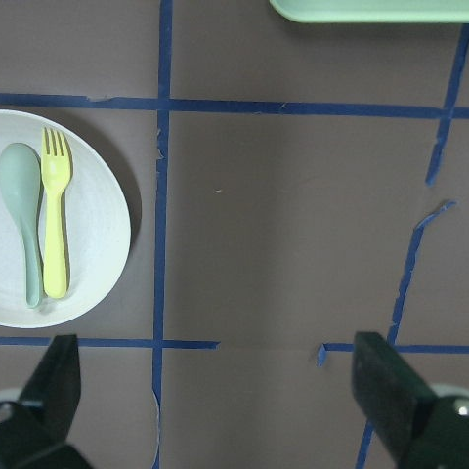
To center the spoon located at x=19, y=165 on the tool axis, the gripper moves 15.6 centimetres to the left and 4.7 centimetres up.
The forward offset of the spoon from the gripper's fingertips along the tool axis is 24.1 centimetres.
